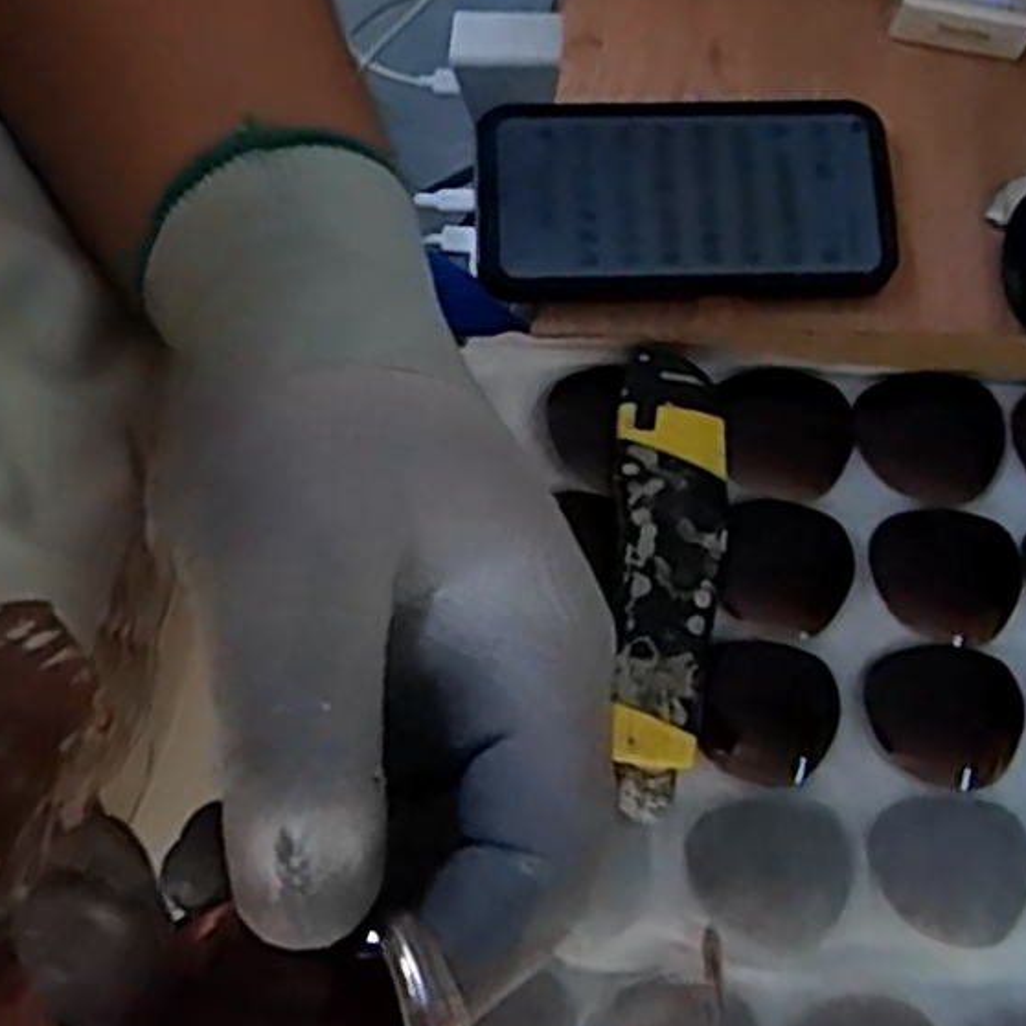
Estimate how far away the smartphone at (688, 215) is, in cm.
49.4
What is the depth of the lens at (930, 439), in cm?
46.2
